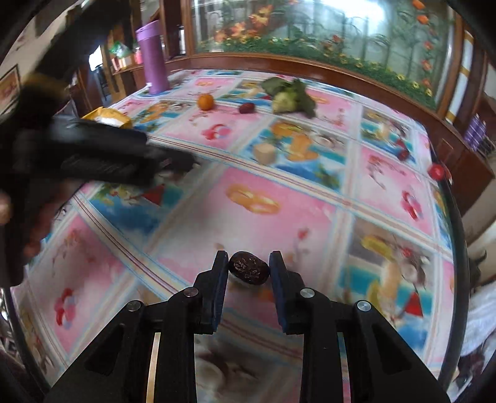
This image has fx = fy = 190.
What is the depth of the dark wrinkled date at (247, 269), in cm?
12.4
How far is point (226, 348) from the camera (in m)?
0.10
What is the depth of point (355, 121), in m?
0.29
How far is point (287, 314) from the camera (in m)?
0.07
